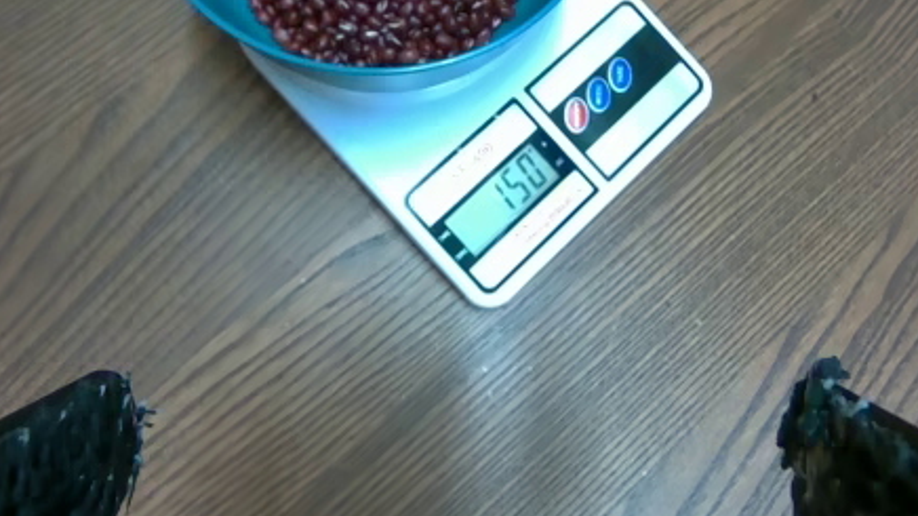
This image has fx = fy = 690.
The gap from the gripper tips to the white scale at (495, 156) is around 0.206 meters.
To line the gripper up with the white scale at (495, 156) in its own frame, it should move 0.010 meters to the right and 0.053 meters down.
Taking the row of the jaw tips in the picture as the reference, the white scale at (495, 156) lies above it.
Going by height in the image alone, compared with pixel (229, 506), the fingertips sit higher.
